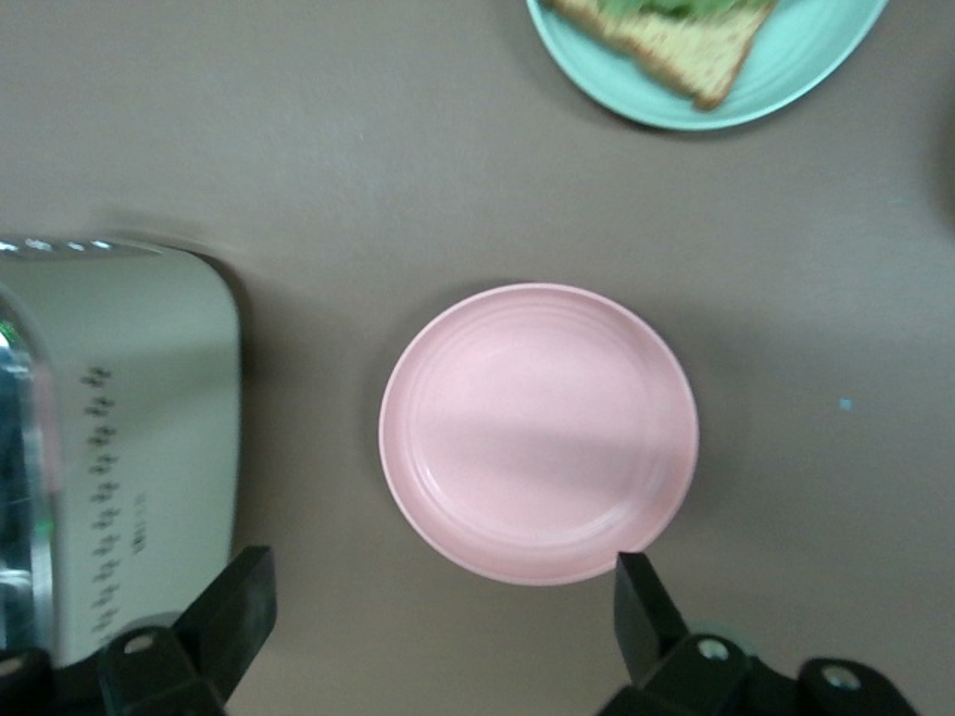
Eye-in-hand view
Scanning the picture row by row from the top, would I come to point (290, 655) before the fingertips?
No.
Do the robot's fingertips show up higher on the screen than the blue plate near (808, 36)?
No.
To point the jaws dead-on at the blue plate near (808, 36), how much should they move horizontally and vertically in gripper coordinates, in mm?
190 mm to the right, 229 mm up.
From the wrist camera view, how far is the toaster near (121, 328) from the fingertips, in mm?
199 mm.
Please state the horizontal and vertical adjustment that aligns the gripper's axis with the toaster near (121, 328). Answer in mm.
155 mm to the left, 70 mm up.
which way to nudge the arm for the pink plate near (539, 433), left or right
Right.
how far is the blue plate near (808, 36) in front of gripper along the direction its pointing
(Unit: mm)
173 mm.
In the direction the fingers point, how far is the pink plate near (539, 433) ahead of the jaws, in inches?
8.6 in.
